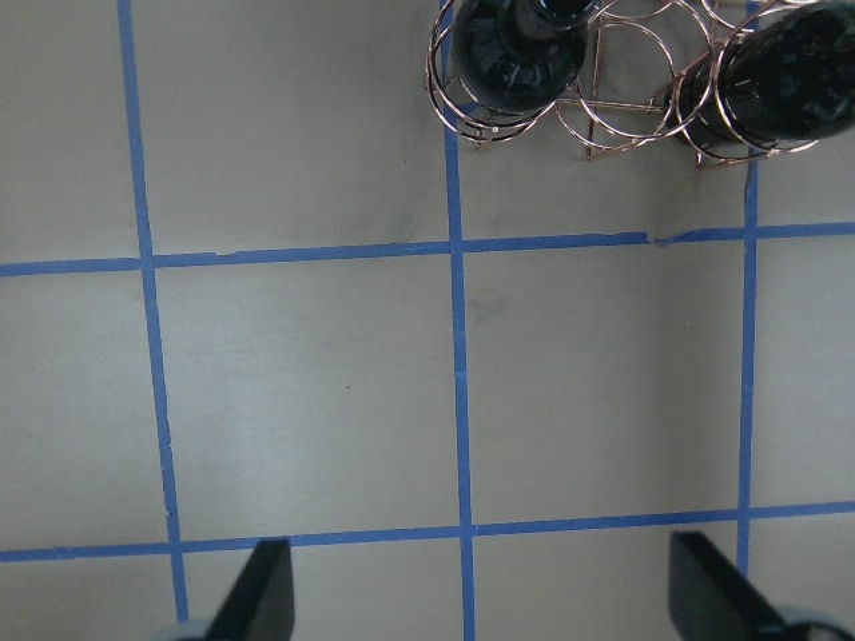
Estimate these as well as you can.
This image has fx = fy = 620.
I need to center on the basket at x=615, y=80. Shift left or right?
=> right
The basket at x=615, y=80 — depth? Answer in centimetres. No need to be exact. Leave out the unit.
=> 48
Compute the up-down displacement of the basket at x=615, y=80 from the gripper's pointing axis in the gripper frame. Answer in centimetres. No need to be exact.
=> up: 21
